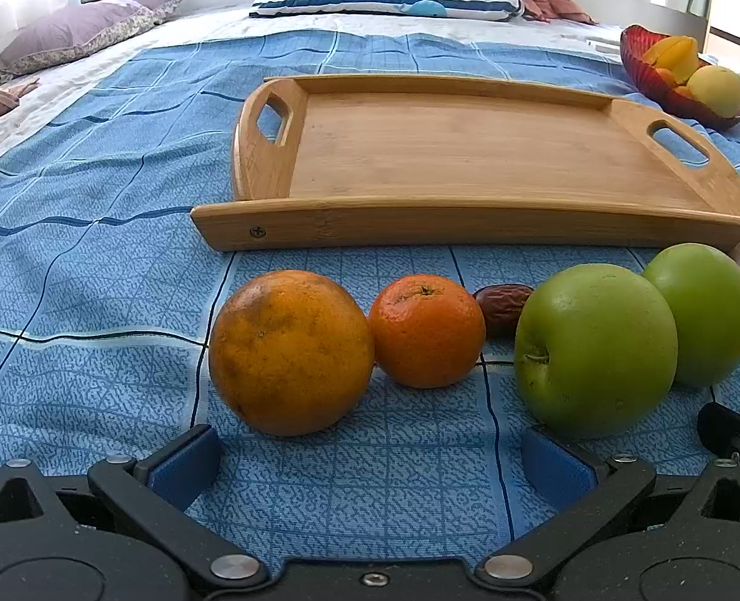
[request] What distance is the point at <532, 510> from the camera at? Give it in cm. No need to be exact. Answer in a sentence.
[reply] It's 12 cm away.
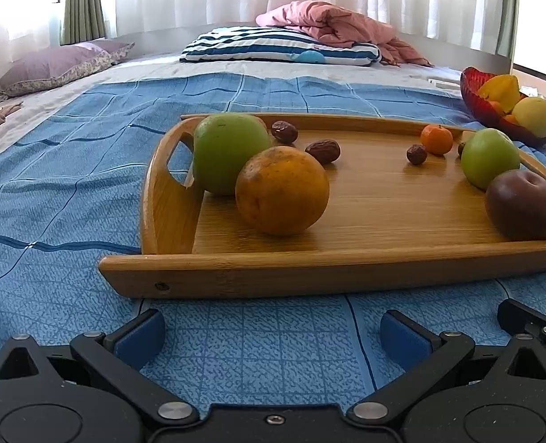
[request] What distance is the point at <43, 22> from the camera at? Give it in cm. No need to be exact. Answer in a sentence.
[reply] It's 106 cm away.
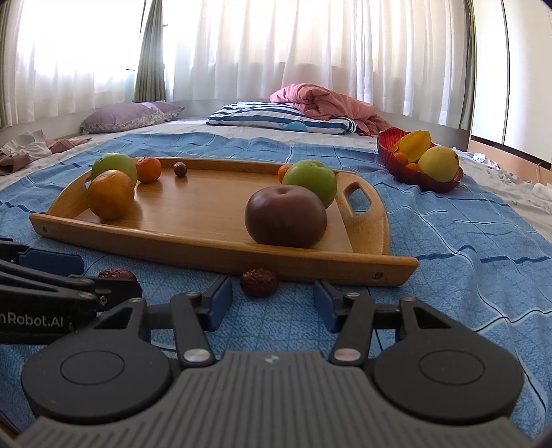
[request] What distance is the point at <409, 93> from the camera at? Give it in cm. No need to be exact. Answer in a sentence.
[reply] It's 142 cm away.
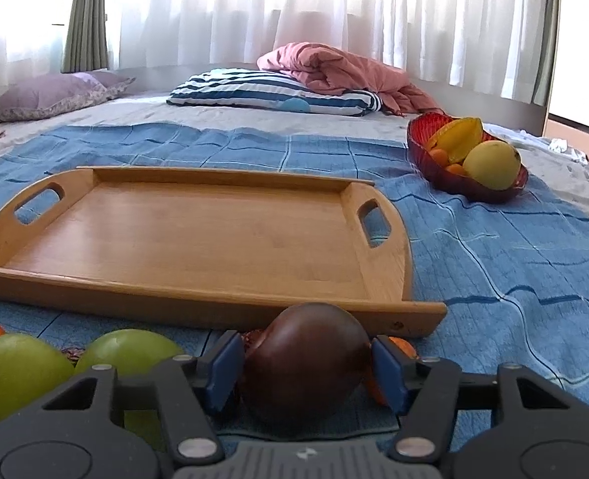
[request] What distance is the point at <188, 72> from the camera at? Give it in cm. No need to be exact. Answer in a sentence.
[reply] It's 164 cm away.
